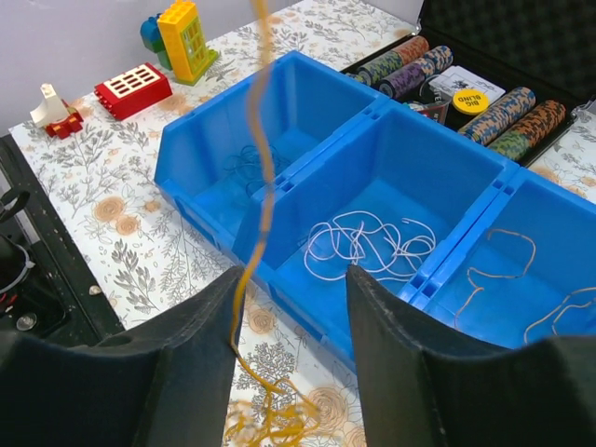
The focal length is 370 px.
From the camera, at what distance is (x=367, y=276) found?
0.418ft

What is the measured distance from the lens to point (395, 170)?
0.453 metres

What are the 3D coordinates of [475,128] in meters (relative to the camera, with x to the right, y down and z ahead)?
(0.231, -0.130, 0.474)

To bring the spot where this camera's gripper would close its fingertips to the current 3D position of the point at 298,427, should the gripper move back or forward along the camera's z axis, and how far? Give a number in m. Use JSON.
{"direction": "forward", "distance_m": 0.177}

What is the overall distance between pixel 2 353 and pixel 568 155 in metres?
0.635

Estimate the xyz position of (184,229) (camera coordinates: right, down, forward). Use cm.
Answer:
(-14.0, 0.2, 45.0)

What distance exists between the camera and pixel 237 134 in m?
0.464

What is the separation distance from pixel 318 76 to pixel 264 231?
8.93 inches

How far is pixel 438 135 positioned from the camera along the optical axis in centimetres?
38.0

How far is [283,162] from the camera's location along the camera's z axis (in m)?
0.505

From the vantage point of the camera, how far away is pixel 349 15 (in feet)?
2.422

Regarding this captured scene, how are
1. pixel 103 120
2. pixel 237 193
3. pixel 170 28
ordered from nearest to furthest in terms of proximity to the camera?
1. pixel 237 193
2. pixel 170 28
3. pixel 103 120

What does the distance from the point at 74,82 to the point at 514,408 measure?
0.776m

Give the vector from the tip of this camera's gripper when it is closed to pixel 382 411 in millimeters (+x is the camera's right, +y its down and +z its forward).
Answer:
(21, 24, -63)

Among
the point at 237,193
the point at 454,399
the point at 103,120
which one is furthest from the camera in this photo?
the point at 103,120

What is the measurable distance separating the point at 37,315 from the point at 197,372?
16.00 inches

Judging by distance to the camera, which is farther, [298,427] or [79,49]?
[79,49]

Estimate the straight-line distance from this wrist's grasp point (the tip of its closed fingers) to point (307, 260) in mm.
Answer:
269

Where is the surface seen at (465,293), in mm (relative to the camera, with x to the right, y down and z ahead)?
(179, 71, 391)

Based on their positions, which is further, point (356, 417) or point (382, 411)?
point (356, 417)

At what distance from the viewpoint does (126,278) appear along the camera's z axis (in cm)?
41.4

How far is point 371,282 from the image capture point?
0.119 metres

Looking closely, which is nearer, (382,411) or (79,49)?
(382,411)

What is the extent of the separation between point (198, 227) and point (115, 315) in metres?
0.130

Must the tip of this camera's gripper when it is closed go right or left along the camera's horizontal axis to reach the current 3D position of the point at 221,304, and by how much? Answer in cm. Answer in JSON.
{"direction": "left", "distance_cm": 2.0}

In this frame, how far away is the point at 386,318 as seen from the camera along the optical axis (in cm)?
8.9

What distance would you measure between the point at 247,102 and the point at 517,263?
0.363m
